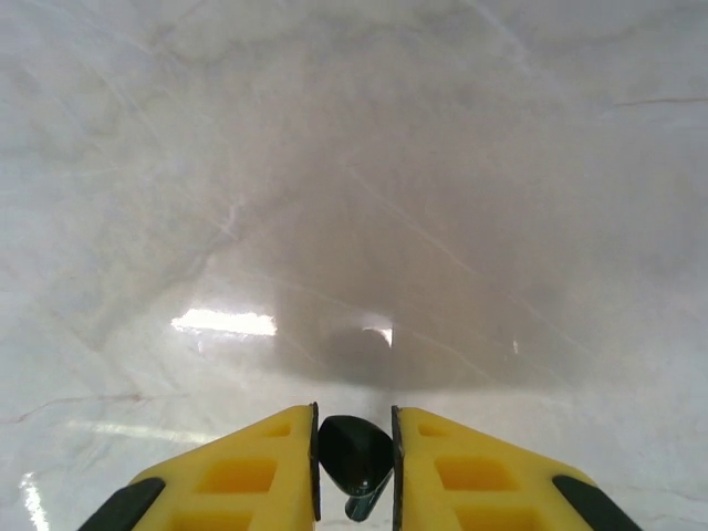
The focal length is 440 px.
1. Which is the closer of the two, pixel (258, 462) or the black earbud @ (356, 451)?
pixel (258, 462)
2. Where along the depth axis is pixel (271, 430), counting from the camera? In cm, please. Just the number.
7.9
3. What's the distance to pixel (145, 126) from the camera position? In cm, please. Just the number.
8.3
